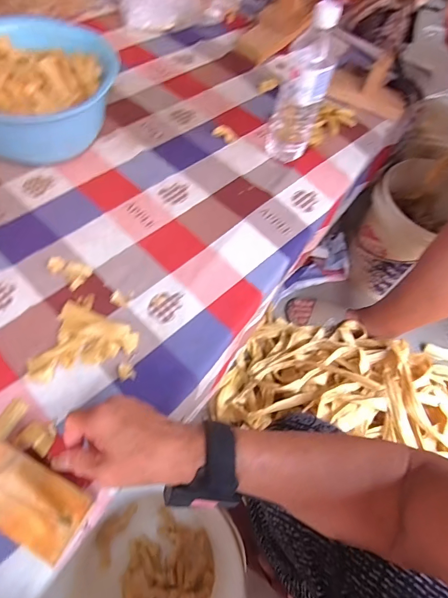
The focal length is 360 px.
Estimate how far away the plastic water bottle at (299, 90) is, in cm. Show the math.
Edges: (331, 0), (278, 160)
Real span ≈ 26.8 cm
Apparent span = √((331 - 278)² + (160 - 0)²) = 169 px
Depth = focal length × real span / apparent span = 360 × 26.8 / 169 = 57.1 cm
